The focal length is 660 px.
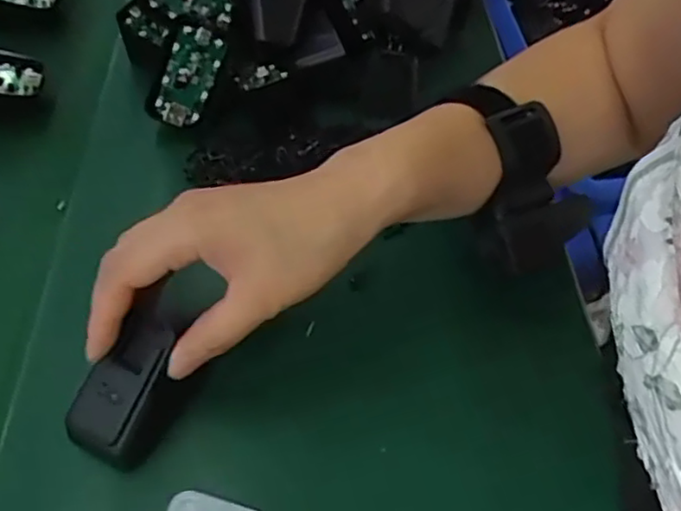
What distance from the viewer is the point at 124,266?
0.281 m

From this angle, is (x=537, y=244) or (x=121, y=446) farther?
(x=537, y=244)

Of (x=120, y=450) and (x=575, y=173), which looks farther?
(x=575, y=173)

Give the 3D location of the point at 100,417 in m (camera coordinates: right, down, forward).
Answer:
(-0.108, 0.073, 0.295)

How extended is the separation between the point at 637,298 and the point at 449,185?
4.39 inches

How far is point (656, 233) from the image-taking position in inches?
8.66

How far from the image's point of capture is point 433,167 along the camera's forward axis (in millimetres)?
306

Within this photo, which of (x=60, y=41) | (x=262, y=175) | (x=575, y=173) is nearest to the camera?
(x=575, y=173)

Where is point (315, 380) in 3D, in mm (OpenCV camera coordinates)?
(-13, 65, 341)

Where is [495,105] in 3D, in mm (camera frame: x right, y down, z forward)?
(78, -75, 333)

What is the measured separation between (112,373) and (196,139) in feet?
0.608

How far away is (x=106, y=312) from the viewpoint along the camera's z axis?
28.4 cm

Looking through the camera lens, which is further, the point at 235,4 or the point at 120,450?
the point at 235,4

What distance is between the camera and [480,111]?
12.97 inches

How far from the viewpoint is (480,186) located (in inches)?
12.69

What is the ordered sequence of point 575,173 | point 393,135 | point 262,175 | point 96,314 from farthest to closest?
point 262,175
point 575,173
point 393,135
point 96,314

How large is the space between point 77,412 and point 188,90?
0.737ft

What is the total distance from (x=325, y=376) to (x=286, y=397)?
24mm

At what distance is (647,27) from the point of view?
1.099 feet

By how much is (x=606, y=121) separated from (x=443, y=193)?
0.110m

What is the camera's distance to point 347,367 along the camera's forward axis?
34.6 cm

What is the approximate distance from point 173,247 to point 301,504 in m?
0.137

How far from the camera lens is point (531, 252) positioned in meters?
0.344
